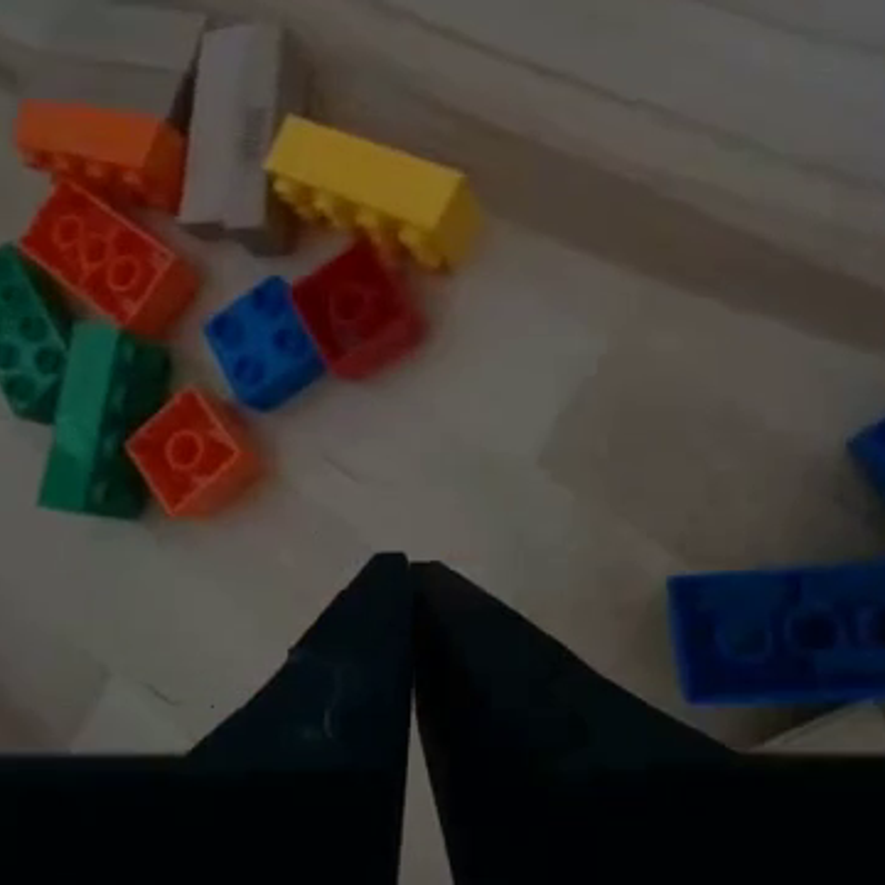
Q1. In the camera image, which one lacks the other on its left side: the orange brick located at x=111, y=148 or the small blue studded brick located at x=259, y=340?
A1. the orange brick

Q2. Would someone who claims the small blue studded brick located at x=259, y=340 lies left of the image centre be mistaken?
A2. no

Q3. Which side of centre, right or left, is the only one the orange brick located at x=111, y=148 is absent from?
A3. right

